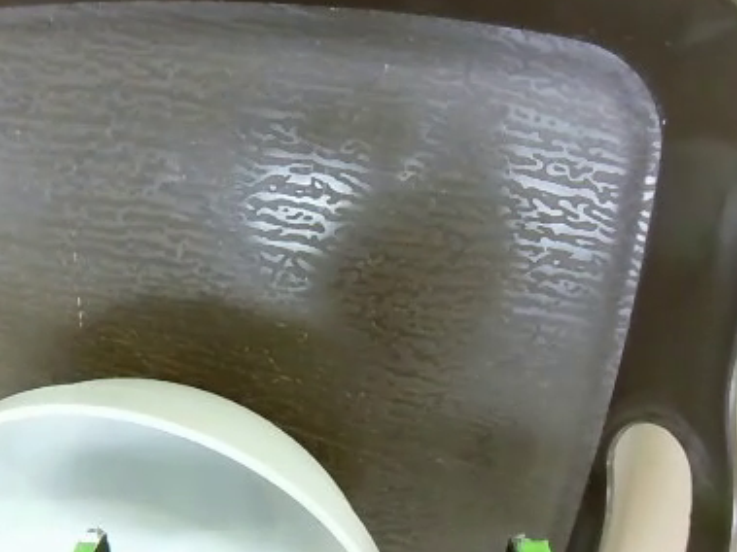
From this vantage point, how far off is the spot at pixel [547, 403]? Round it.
By my estimate, the spot at pixel [547, 403] is 17 cm from the camera.

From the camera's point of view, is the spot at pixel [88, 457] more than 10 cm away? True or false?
true

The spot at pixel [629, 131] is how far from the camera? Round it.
Along the camera's viewing axis, the spot at pixel [629, 131] is 15 cm out.

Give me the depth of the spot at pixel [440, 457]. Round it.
In this image, the depth of the spot at pixel [440, 457] is roughly 17 cm.

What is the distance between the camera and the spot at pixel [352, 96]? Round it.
The camera is separated from the spot at pixel [352, 96] by 15 cm.

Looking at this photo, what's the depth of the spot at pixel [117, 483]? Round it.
Along the camera's viewing axis, the spot at pixel [117, 483] is 16 cm out.

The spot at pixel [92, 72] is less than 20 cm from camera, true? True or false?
true

